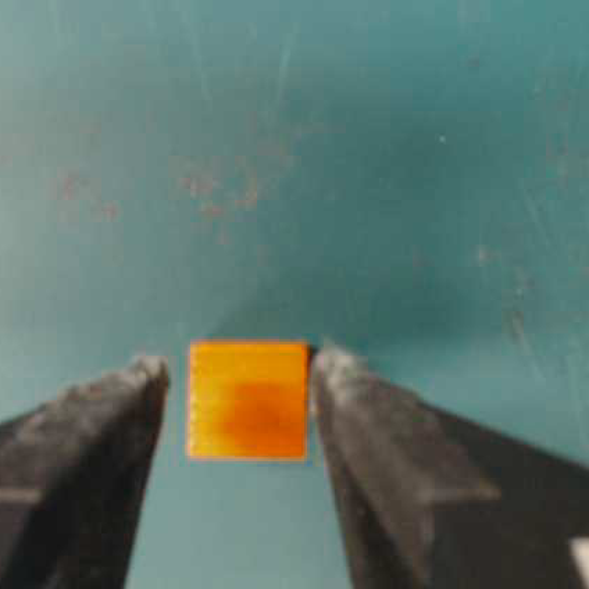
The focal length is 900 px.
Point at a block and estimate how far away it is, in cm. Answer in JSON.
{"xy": [250, 400], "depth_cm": 18.7}
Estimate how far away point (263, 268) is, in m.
0.21
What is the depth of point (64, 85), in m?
0.22
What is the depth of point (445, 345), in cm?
21.3
